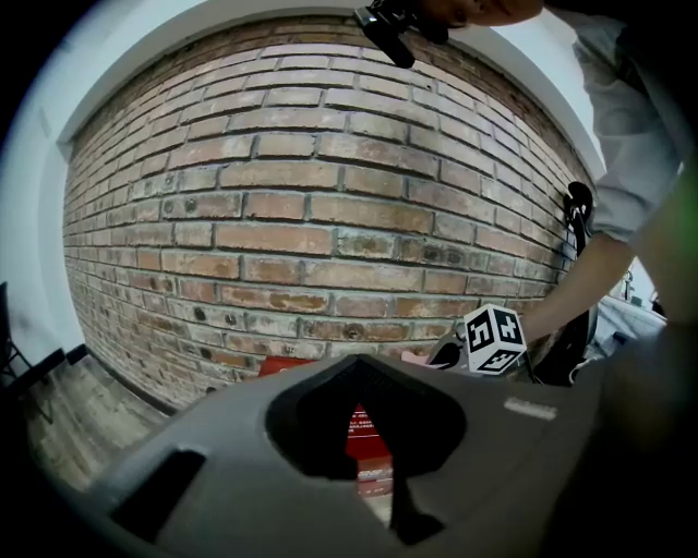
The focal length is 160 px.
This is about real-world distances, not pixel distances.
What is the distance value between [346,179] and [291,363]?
37.3 centimetres

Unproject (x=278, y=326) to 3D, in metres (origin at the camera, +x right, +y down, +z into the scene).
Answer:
(-0.153, 0.104, 0.319)

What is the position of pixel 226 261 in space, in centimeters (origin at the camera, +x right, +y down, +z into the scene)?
(-24.8, -3.1, 27.8)

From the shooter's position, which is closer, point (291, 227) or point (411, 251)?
point (291, 227)

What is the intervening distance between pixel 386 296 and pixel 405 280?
0.050m

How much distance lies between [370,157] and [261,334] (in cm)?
41.9

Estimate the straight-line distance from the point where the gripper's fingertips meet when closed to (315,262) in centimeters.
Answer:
21.7

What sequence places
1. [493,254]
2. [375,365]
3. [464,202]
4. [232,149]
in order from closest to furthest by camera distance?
[375,365], [232,149], [464,202], [493,254]

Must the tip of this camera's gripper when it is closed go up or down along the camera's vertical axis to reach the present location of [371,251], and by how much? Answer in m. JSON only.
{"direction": "up", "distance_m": 0.101}

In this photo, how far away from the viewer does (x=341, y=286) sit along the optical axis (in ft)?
1.025

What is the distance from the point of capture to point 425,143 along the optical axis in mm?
262

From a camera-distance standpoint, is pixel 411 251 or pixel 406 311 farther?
pixel 406 311

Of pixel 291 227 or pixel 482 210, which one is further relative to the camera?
pixel 482 210

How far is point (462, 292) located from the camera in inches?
13.58

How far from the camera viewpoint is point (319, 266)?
0.982ft

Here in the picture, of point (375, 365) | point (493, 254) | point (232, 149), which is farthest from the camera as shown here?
point (493, 254)

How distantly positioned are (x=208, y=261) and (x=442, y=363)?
0.524 meters

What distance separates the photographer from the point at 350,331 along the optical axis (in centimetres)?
33.8

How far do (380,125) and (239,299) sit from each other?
44.4 cm

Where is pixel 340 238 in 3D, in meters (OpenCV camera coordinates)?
(-0.020, -0.070, 0.292)

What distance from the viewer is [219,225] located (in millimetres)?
261

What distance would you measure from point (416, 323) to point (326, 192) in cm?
32.7

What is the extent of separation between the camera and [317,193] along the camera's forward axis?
269 millimetres

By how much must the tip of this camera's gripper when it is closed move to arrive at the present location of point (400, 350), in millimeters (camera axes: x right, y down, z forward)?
(108, 122, 253)

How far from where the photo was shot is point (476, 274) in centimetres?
33.8

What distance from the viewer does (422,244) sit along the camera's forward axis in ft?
1.014

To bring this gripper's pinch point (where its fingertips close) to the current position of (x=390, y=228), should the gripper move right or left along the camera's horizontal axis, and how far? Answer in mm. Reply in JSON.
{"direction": "right", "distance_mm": 65}
